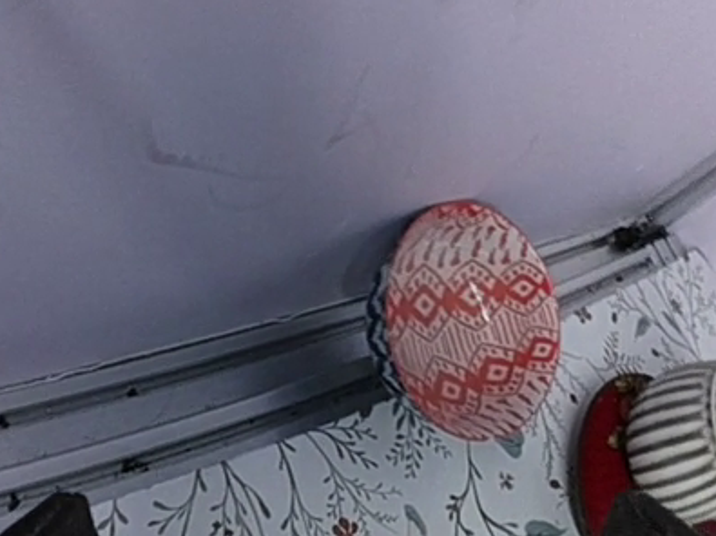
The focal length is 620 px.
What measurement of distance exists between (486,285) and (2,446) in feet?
0.85

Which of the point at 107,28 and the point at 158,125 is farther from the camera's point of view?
the point at 158,125

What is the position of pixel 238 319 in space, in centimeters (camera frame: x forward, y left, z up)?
(30.0, 5.9, -2.6)

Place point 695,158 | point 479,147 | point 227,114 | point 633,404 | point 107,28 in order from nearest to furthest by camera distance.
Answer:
point 107,28 → point 227,114 → point 479,147 → point 633,404 → point 695,158

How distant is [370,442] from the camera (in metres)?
0.29

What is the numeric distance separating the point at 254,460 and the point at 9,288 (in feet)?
0.44

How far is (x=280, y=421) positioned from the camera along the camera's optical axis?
28.3 centimetres

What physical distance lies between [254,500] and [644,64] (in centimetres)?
25.4

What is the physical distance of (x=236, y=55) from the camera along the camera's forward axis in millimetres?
133

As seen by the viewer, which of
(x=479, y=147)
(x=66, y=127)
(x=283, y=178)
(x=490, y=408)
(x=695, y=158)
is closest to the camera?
(x=66, y=127)

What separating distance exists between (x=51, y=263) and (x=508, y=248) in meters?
0.23

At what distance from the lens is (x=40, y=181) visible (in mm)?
141

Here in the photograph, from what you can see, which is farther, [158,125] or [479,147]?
[479,147]

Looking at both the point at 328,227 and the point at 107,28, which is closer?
the point at 107,28

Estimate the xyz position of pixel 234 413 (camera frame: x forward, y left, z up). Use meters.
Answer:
(0.276, 0.056, -0.068)

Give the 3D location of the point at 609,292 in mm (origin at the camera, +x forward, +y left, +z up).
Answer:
(450, -194, -21)

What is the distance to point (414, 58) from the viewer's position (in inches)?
6.49

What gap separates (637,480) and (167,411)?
0.894 ft

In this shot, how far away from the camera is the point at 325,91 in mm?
162

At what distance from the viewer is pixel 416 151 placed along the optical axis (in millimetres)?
223

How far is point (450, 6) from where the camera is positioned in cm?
14.8

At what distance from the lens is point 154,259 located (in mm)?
210

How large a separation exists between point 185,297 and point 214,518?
0.10 meters
